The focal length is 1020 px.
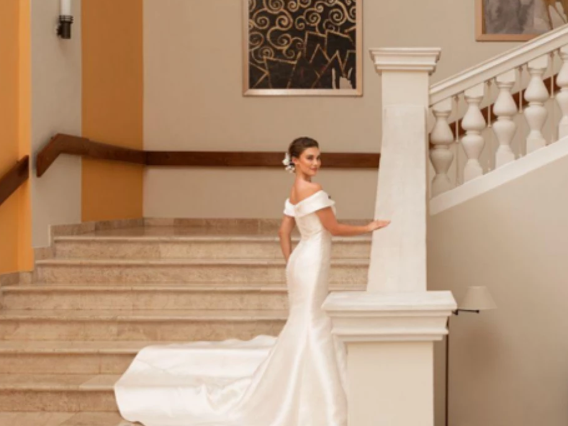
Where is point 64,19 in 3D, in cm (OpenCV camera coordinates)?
(-154, -136, 731)

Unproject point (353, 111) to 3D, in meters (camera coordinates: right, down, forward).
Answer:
(0.64, -0.93, 9.34)

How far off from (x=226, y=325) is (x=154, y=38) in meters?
4.21

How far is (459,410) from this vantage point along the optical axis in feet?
22.9

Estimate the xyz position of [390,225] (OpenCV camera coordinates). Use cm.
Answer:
(50, 6, 483)

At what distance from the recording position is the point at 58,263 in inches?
271

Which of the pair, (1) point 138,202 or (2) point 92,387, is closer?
(2) point 92,387

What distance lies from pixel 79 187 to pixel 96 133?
2.10 ft

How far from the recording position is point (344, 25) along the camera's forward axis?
9.34m

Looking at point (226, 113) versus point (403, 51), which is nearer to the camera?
point (403, 51)

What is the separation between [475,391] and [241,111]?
3706 millimetres

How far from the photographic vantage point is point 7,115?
667cm

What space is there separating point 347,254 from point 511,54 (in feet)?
5.68

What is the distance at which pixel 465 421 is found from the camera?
700cm

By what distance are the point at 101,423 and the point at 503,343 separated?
3027 mm

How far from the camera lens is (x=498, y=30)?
30.3 ft

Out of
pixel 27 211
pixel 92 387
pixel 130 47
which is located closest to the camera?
pixel 92 387

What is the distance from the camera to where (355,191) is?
9.37 meters

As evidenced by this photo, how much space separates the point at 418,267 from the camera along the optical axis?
4.64 metres

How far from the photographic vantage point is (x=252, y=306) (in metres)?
6.45

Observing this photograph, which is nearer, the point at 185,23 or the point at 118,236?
the point at 118,236

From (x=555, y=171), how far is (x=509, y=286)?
0.84 metres

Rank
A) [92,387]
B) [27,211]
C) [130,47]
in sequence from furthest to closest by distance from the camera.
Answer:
1. [130,47]
2. [27,211]
3. [92,387]
